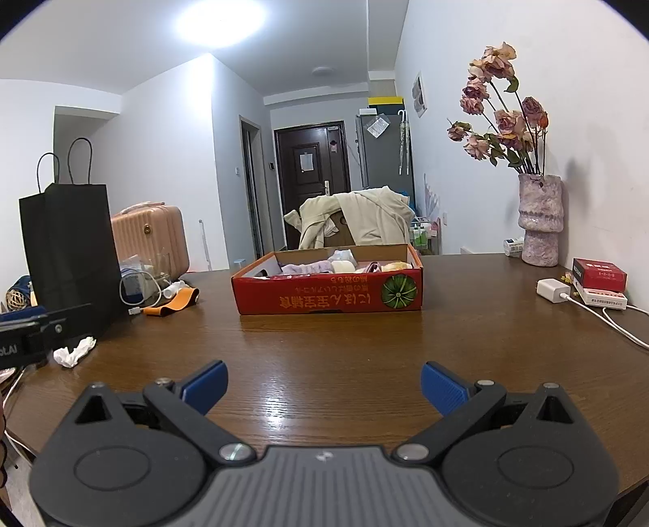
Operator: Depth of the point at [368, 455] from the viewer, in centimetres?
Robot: 5.5 centimetres.
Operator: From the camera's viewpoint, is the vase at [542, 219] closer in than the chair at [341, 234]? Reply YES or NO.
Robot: YES.
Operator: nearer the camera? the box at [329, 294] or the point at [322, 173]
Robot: The box at [329, 294].
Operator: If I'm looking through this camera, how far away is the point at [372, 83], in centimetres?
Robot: 316.7 centimetres.
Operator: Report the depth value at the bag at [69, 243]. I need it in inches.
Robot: 16.5 inches.
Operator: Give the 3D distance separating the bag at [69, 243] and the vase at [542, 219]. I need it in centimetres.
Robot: 104.3 centimetres.
